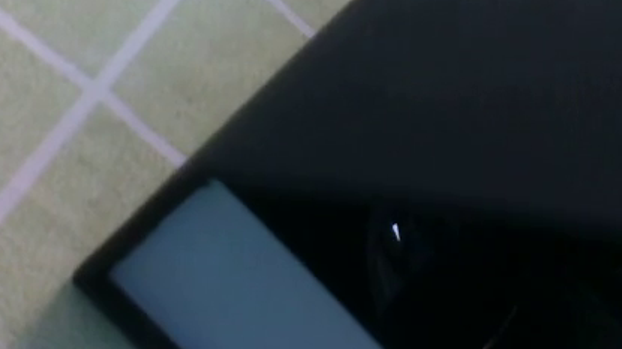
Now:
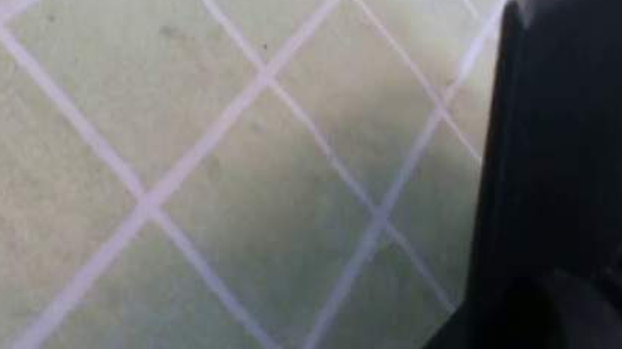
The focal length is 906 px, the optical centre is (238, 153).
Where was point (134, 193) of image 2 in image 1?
out of view
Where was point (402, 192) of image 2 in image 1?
out of view
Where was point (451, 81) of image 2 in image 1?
out of view
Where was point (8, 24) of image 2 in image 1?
out of view
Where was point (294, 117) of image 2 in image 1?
out of view
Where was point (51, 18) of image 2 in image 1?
out of view
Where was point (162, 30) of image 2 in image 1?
out of view
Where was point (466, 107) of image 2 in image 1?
out of view
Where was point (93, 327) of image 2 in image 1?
out of view
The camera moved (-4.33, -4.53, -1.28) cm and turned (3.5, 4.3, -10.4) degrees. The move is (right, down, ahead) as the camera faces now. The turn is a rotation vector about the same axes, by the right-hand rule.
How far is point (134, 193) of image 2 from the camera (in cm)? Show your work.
Same point in image 1: out of view, so can't triangulate
Depth: about 15.2 cm
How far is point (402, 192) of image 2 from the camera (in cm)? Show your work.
Same point in image 1: out of view, so can't triangulate
Depth: about 20.4 cm
